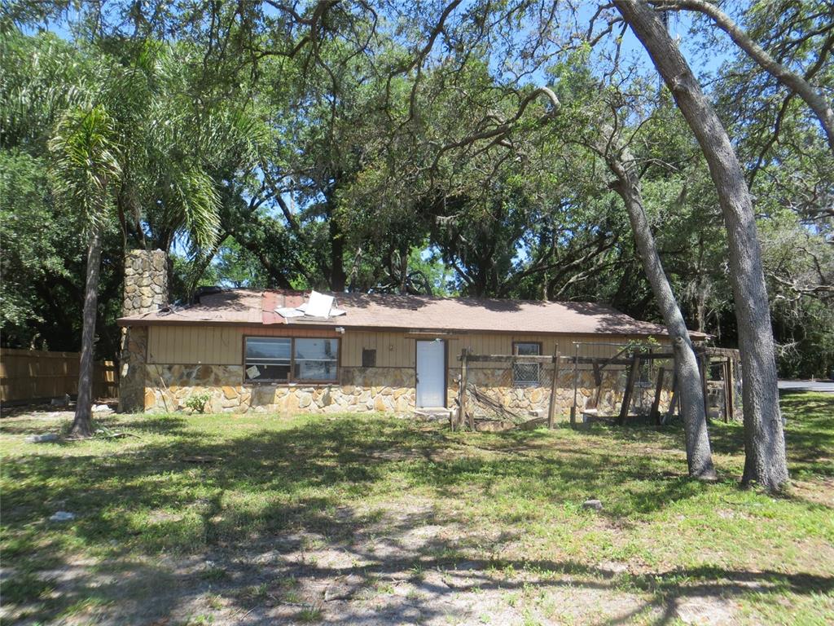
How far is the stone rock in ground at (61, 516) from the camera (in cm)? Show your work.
Edges: (49, 517), (74, 516)
Physical span ≈ 22.9 cm
Apparent span = sqrt((74 - 49)^2 + (517 - 516)^2) = 25 px
Focal length ≈ 600 px
Depth = focal length * physical span / apparent span = 600 * 22.9 / 25 = 549.6 cm
